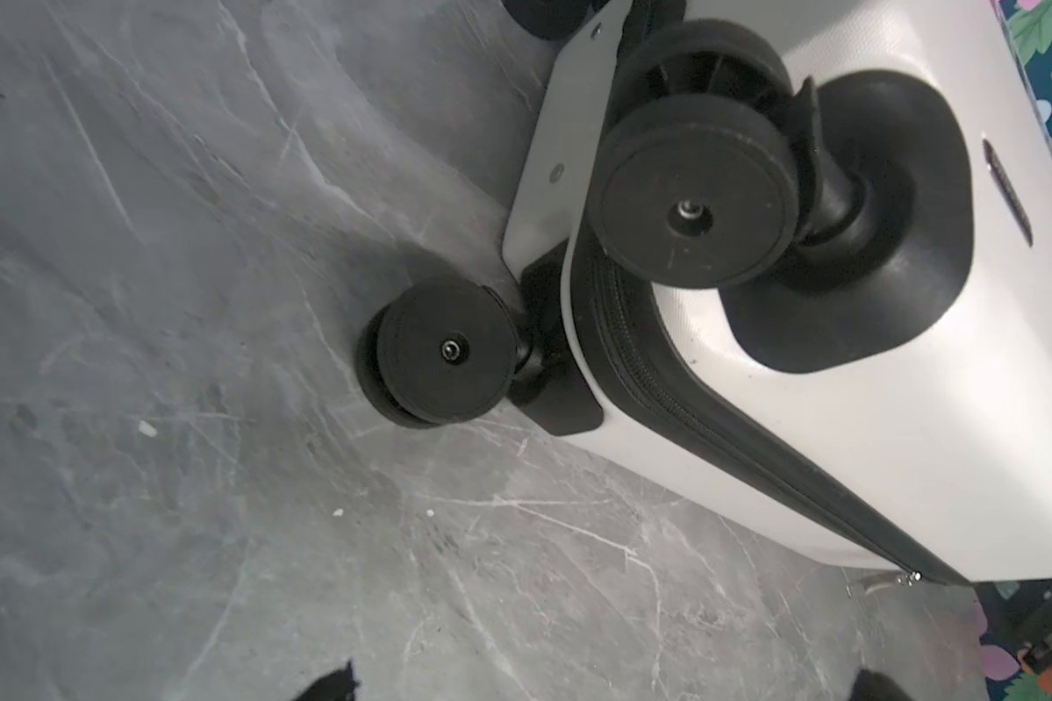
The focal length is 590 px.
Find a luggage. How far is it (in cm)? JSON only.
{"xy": [809, 325], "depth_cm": 18.8}
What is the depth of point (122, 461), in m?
0.195
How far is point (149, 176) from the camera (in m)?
0.222
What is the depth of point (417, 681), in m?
0.242
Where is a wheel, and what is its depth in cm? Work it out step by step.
Pixel: (697, 179)
Edge pixels: (590, 191), (797, 191)
Apparent span = 797 - 590 = 207 px
Actual span: about 5.4 cm
Distance = focal length * actual span / apparent span = 590 * 5.4 / 207 = 15.4 cm
